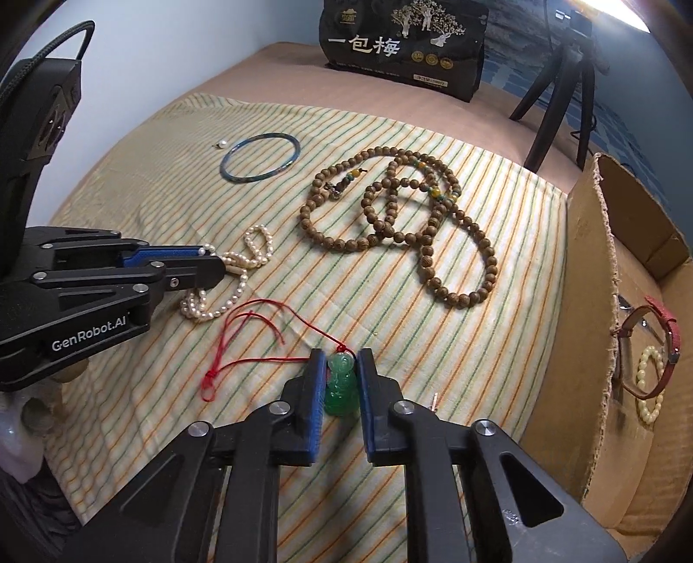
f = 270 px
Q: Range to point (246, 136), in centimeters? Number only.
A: 21.8
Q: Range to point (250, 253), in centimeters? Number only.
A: 15.4
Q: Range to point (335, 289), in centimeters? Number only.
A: 14.0
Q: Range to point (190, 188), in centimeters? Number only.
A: 18.9
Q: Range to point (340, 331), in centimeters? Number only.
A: 12.9
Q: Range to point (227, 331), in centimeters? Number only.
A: 13.3
